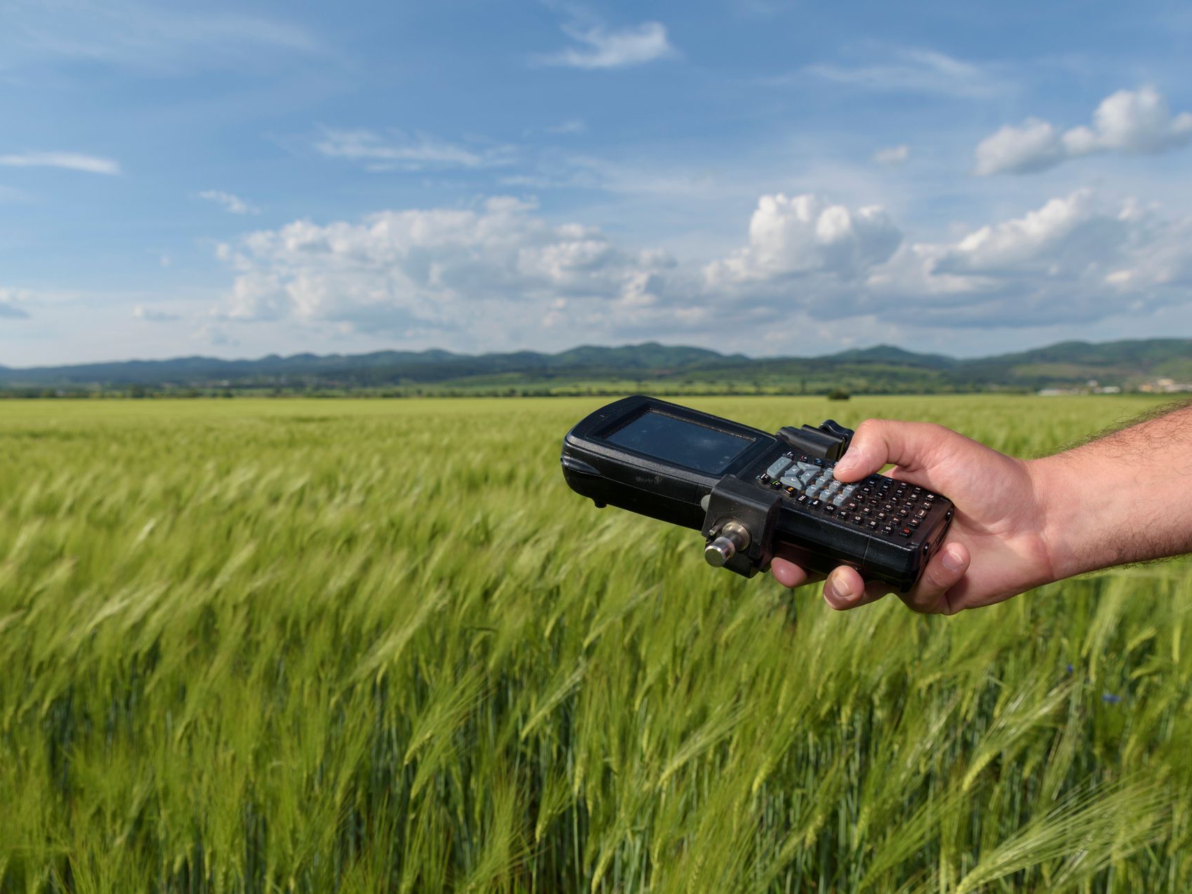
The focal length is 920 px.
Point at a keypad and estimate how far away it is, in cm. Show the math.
Position in the image: (851, 498)
Edge pixels: (766, 471), (925, 518)
Span in the image = sqrt((925 - 766)^2 + (518 - 471)^2) = 166 px
Physical span: about 8.4 cm
Distance = focal length * physical span / span in the image = 920 * 8.4 / 166 = 46.6 cm
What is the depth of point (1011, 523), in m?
0.52
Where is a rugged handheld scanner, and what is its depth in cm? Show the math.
Position in the image: (754, 491)
Edge pixels: (563, 438), (939, 542)
Span in the image = sqrt((939 - 563)^2 + (542 - 438)^2) = 390 px
Physical span: about 19.5 cm
Distance = focal length * physical span / span in the image = 920 * 19.5 / 390 = 46.0 cm
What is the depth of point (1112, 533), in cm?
49.9
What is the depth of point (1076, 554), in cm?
50.6
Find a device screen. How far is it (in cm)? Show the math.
Position in the image: (680, 442)
Edge pixels: (606, 435), (740, 451)
Span in the image = sqrt((740 - 606)^2 + (451 - 435)^2) = 135 px
Physical span: about 7.2 cm
Distance = focal length * physical span / span in the image = 920 * 7.2 / 135 = 49.1 cm
